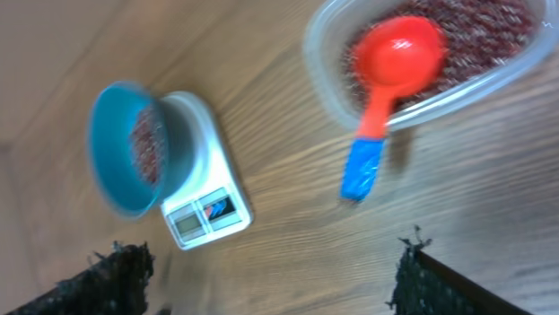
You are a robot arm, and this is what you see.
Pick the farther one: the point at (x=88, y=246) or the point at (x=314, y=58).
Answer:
Looks like the point at (x=88, y=246).
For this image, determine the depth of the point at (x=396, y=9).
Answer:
It's about 24.7 centimetres away.
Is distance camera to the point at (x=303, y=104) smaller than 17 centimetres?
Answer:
No
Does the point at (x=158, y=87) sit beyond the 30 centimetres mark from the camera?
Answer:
Yes
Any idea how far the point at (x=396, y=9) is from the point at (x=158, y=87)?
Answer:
37.3 centimetres
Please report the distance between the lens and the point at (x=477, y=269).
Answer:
Roughly 26.2 centimetres.
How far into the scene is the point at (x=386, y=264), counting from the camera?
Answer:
The camera is 30.5 centimetres from the point at (x=386, y=264).
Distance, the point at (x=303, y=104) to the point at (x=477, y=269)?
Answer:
roughly 23.4 centimetres
